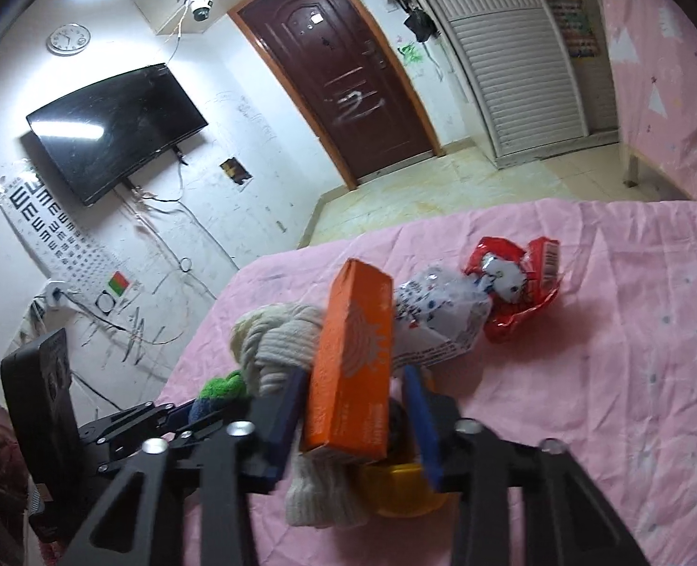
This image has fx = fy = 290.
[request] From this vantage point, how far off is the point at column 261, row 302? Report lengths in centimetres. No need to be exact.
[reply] Roughly 30 centimetres from the viewpoint.
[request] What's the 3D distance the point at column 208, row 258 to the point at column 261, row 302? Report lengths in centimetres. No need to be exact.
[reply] 116 centimetres or so.
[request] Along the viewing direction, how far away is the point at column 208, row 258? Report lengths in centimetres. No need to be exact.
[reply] Its depth is about 129 centimetres.
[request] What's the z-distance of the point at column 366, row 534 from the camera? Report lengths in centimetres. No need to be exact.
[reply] That's 10 centimetres.
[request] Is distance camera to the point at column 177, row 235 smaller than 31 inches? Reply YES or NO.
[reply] NO
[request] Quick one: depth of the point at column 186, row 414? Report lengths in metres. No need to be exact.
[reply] 0.17 metres from the camera.
